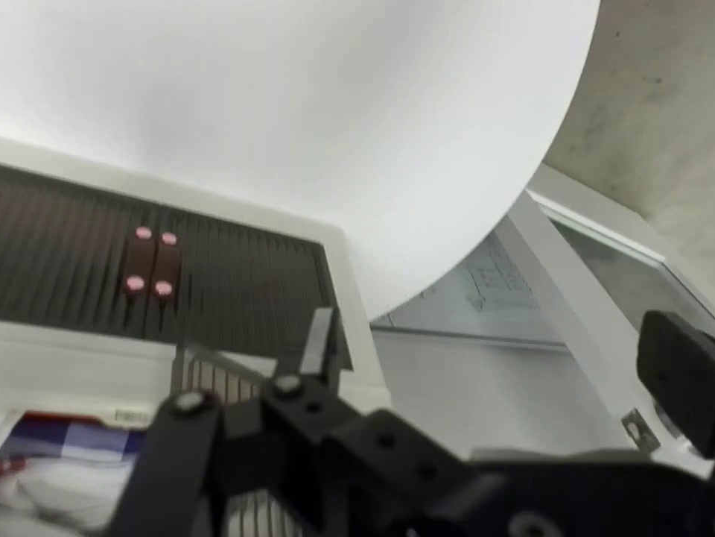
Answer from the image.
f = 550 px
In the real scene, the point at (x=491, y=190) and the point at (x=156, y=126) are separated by 0.407 m, point to point.
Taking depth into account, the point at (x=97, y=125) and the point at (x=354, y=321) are 0.308 m apart.
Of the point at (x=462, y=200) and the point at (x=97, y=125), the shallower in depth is the point at (x=97, y=125).
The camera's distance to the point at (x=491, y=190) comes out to 0.707 m.
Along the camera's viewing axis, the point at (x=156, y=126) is 0.552 m out.
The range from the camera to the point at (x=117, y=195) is 0.521 m.
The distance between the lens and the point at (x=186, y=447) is 0.097 m.
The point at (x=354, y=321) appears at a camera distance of 0.526 m.
